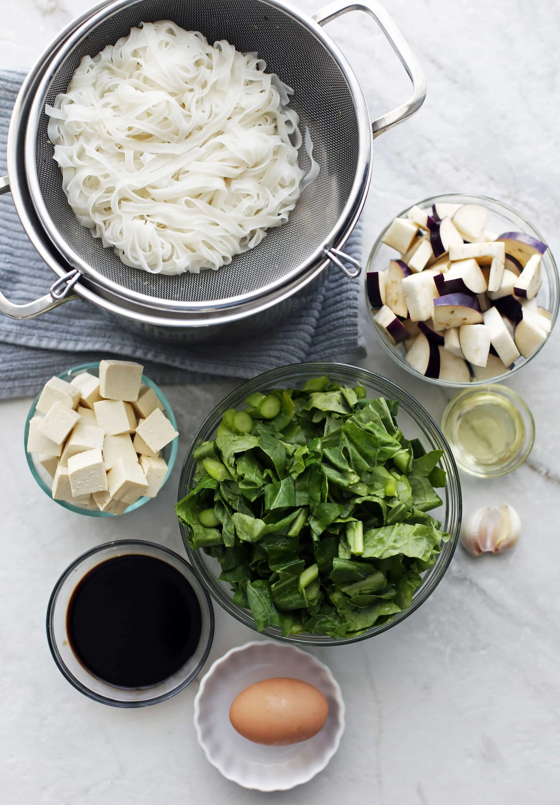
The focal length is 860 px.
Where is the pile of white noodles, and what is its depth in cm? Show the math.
Pixel: (176, 150)
Edge pixels: (70, 82), (285, 220)
Size in pixels = sqrt((285 - 70)**2 + (220 - 82)**2) = 255 px
Real size ~ 13.6 cm
Distance = focal length * real size / size in pixels = 860 * 13.6 / 255 = 45.9 cm
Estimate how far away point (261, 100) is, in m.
0.468
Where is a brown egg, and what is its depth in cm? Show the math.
Pixel: (279, 711)
Edge pixels: (229, 715), (327, 708)
Size in pixels = sqrt((327 - 229)**2 + (715 - 708)**2) = 98 px
Real size ~ 5.7 cm
Distance = focal length * real size / size in pixels = 860 * 5.7 / 98 = 50.0 cm
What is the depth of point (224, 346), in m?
0.527
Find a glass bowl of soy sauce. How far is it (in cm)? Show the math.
Pixel: (129, 623)
Edge pixels: (82, 554), (175, 692)
Size in pixels = sqrt((175 - 82)**2 + (692 - 554)**2) = 166 px
Real size ~ 10.1 cm
Distance = focal length * real size / size in pixels = 860 * 10.1 / 166 = 52.3 cm
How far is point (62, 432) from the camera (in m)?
0.484
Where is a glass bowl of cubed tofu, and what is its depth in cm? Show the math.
Pixel: (101, 439)
Edge pixels: (90, 516), (113, 360)
Size in pixels = sqrt((113 - 90)**2 + (516 - 360)**2) = 158 px
Real size ~ 9.0 cm
Distance = focal length * real size / size in pixels = 860 * 9.0 / 158 = 49.0 cm
